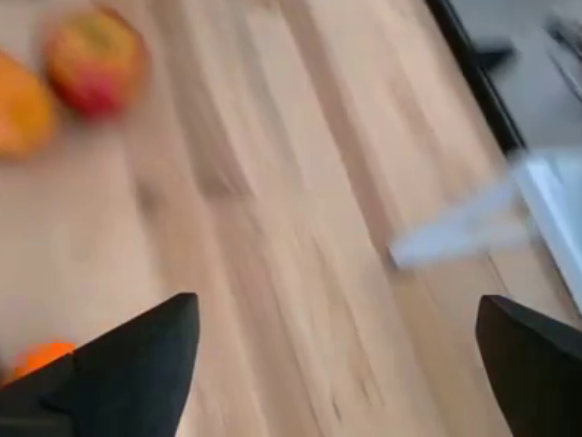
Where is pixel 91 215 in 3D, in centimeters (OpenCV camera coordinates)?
(-11.8, -0.2, 29.2)

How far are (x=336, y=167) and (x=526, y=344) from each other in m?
0.325

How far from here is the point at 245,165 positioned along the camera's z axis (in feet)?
1.188

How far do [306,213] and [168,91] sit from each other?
0.134 meters

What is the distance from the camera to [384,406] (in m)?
0.325

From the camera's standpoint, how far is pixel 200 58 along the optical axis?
0.388 metres

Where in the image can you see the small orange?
[41,360]

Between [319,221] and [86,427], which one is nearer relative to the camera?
[86,427]

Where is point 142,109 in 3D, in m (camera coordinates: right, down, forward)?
(-0.102, -0.075, 0.342)

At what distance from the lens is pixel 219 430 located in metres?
0.270

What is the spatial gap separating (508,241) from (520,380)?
0.415 m

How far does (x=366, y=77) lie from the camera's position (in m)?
0.478

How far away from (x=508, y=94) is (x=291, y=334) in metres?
0.409

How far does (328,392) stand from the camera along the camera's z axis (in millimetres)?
311

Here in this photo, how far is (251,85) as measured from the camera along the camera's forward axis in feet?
1.317

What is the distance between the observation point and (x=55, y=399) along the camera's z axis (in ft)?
0.199

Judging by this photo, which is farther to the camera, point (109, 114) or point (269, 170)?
point (269, 170)

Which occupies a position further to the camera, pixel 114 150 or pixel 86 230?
pixel 114 150
